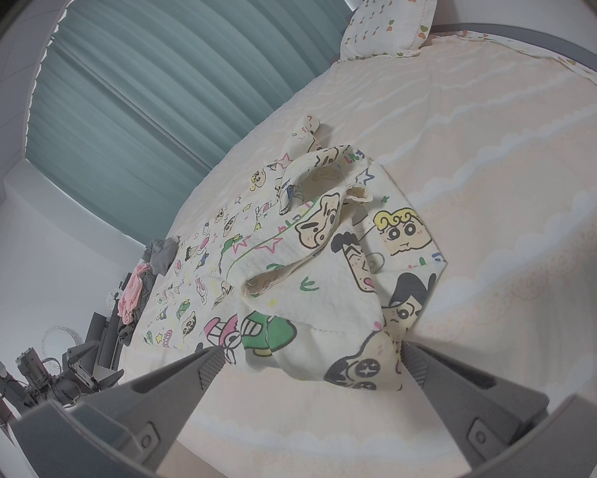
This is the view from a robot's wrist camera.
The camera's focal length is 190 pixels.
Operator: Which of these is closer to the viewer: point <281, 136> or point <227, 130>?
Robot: point <281, 136>
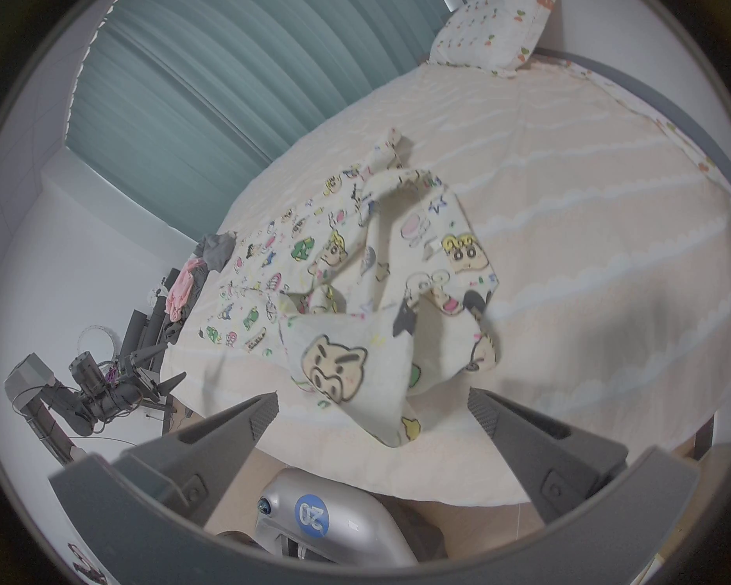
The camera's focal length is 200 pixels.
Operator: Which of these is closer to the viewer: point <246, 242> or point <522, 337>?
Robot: point <522, 337>
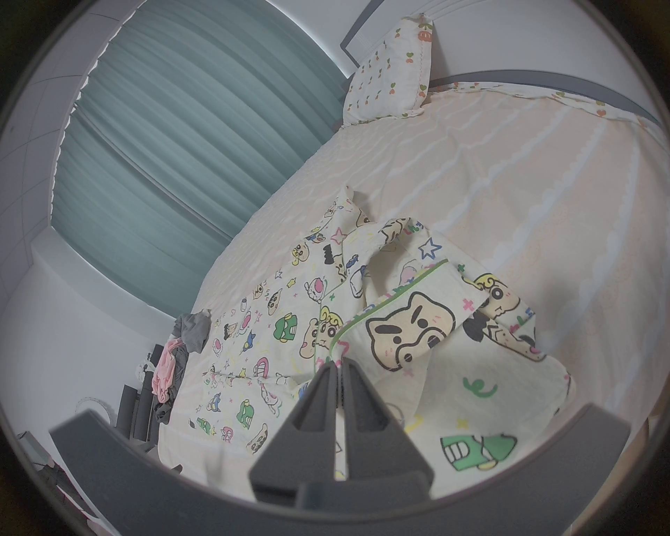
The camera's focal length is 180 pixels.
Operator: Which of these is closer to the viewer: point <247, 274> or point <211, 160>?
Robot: point <247, 274>
